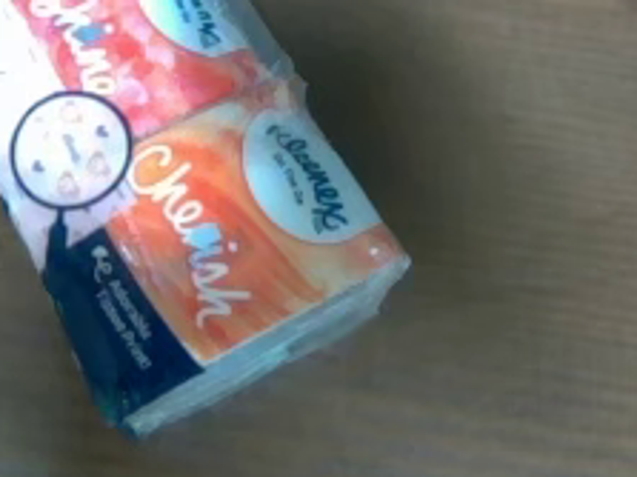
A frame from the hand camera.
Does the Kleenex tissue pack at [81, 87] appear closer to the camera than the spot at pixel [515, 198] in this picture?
Yep.

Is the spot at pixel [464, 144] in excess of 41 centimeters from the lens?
Nope.

